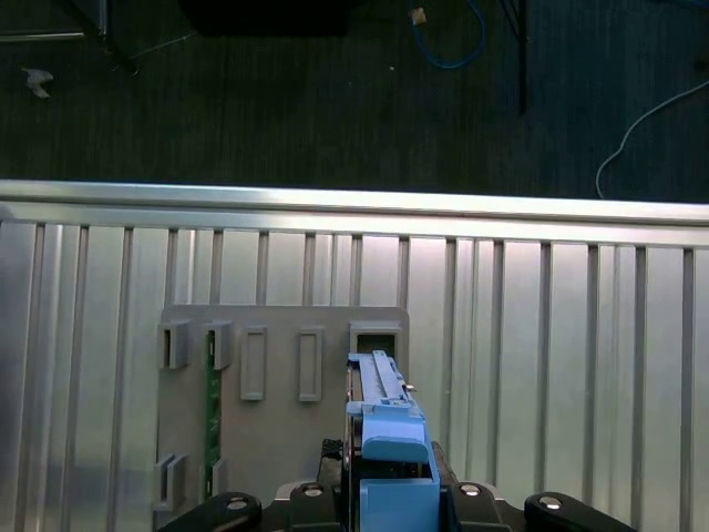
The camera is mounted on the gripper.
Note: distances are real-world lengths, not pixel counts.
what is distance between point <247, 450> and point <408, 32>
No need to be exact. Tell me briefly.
I'd say 4 ft.
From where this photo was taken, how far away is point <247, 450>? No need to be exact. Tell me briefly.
1 ft.
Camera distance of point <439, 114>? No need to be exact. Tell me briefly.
4 ft, roughly.
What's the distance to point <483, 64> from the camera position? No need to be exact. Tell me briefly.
Depth: 4 ft.
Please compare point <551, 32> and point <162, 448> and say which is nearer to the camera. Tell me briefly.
Point <162, 448>, it seems.
